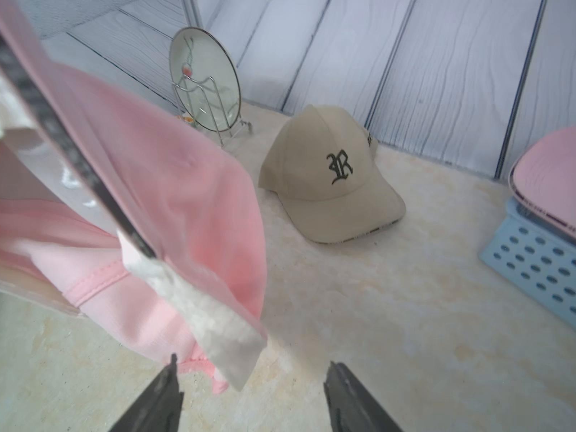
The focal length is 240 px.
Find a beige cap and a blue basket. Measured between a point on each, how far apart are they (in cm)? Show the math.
Beige cap: pixel (340, 201), depth: about 36.0 cm
Blue basket: pixel (535, 248), depth: about 24.4 cm
Difference in the image plane: about 16.5 cm
Depth difference = 36.0 - 24.4 = 11.6 cm
Distance = sqrt(difference in the image plane^2 + depth difference^2) = sqrt(16.5^2 + 11.6^2) = 20.2 cm
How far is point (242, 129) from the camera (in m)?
0.566
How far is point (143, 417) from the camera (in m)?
0.063
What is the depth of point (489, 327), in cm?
25.7
